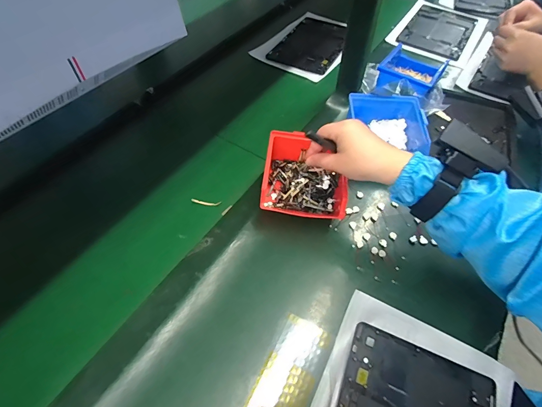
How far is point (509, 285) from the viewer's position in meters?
0.328

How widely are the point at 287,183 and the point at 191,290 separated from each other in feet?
0.688

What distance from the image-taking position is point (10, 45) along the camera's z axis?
393mm

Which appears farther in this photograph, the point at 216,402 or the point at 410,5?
the point at 410,5

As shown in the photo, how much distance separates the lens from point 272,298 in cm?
40.8

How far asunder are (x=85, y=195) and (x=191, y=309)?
0.651 metres

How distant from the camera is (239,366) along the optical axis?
14.51 inches

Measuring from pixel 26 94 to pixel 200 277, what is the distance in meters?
0.359

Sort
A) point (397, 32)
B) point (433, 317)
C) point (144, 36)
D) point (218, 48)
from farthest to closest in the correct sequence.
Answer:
point (218, 48), point (397, 32), point (144, 36), point (433, 317)

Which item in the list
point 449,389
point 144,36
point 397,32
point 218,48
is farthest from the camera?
point 218,48

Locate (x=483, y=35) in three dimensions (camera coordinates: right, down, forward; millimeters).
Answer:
(557, -440, 795)

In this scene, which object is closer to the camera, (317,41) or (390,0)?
(317,41)

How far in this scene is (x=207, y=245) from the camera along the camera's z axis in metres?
0.438

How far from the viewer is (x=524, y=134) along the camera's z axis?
55.2 cm

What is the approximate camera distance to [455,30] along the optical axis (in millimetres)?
783

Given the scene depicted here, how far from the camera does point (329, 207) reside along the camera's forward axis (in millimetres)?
472

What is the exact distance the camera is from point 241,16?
1.860 m

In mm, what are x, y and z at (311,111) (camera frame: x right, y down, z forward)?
(89, -204, 669)

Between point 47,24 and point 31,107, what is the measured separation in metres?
0.118

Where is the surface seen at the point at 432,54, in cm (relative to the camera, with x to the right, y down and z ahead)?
(38.4, -35.6, 72.1)

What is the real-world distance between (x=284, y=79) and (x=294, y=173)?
31.8 cm

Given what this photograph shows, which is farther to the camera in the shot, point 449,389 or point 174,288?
point 174,288

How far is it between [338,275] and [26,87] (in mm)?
510
